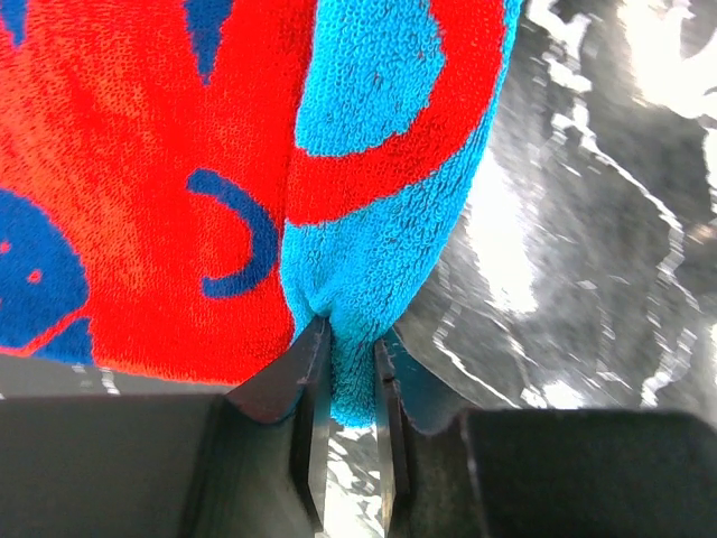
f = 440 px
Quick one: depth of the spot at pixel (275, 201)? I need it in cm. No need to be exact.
Approx. 13 centimetres
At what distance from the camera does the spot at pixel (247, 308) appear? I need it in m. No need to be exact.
Approx. 0.14 metres
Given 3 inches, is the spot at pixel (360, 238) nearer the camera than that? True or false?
False
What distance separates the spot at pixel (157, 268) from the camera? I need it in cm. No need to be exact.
Approx. 14 centimetres
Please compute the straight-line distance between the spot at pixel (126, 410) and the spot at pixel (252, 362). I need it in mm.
Approx. 115 millimetres
